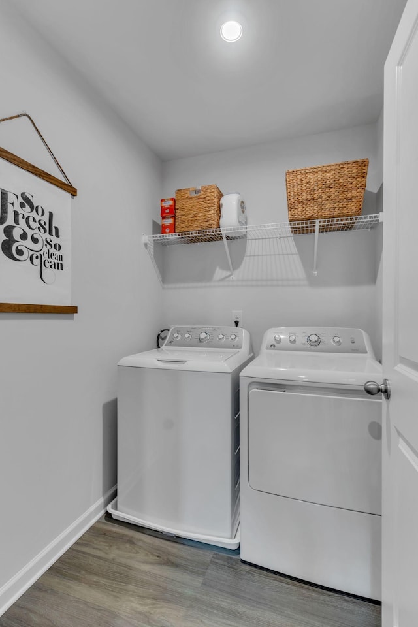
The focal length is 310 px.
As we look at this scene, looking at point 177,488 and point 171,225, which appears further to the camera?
point 171,225

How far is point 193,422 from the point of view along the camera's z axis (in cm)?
156

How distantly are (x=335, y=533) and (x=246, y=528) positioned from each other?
0.39 m

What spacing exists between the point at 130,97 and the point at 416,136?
1651 millimetres

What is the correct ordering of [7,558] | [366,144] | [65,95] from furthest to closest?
[366,144], [65,95], [7,558]

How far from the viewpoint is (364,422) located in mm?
1257

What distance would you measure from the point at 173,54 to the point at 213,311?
1533 millimetres

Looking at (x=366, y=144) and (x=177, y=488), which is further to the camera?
(x=366, y=144)

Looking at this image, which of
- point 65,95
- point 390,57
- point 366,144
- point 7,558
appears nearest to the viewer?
point 390,57

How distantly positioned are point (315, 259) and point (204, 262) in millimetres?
829

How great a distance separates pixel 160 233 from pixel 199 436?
1.59 m

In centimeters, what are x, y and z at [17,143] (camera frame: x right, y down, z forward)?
(-79, -71, 130)

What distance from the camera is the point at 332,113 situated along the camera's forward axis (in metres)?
1.94

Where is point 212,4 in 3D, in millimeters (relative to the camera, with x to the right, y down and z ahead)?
(14, -1245, 1261)

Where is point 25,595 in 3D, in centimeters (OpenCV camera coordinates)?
(-74, 115, 127)

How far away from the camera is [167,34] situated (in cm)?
140

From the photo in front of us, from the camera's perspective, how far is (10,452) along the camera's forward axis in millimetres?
1266

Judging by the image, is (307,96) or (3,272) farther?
(307,96)

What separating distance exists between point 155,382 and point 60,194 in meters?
1.04

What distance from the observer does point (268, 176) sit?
2.26 meters

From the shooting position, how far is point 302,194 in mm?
1820

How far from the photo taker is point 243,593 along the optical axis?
1.30 m

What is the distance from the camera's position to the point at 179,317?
2482 millimetres
